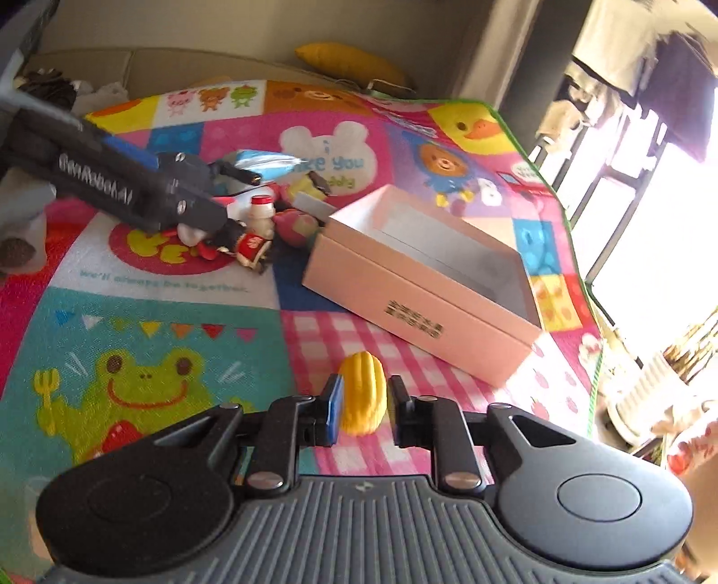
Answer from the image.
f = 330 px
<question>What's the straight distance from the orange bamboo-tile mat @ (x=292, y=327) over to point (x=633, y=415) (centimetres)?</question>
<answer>orange bamboo-tile mat not found</answer>
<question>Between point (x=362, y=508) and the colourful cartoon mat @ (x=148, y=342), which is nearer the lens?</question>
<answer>point (x=362, y=508)</answer>
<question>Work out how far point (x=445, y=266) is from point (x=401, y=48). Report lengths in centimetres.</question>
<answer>110.7</answer>
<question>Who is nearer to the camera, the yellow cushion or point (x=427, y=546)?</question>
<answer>point (x=427, y=546)</answer>
